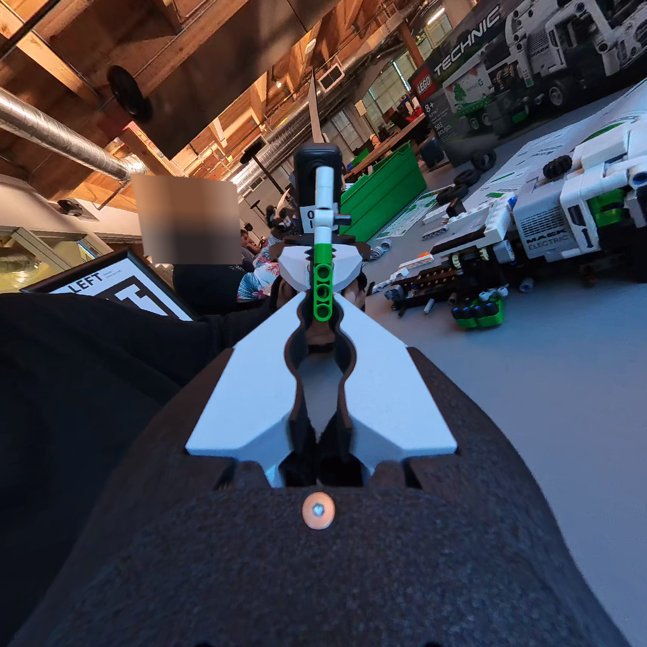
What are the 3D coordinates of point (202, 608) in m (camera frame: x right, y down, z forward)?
(-0.018, 0.041, 0.039)

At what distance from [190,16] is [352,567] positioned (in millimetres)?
4868

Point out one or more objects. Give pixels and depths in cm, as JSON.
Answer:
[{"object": "part-built white truck model", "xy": [560, 217], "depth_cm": 15.4}, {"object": "black pin", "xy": [341, 220], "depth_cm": 12.4}, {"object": "green beam", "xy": [322, 290], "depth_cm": 12.4}, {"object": "grey table", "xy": [525, 385], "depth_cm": 15.3}]

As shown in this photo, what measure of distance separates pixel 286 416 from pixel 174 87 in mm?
4749

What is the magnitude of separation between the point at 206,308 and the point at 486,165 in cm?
84.0

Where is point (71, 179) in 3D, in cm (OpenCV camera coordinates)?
(-304.7, -174.1, 328.8)

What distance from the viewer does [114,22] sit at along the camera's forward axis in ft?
9.20

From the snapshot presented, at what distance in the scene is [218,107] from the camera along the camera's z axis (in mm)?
3554

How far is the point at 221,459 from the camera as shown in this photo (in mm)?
62

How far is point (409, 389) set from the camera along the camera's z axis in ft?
0.26

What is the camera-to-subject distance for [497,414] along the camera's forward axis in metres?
0.15

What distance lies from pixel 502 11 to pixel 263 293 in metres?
0.74

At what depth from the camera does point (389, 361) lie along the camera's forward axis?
89mm

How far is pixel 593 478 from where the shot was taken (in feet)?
0.36

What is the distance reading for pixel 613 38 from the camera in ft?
1.03

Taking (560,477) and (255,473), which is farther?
(560,477)

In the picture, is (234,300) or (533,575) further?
(234,300)

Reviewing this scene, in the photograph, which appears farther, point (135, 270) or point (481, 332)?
point (135, 270)
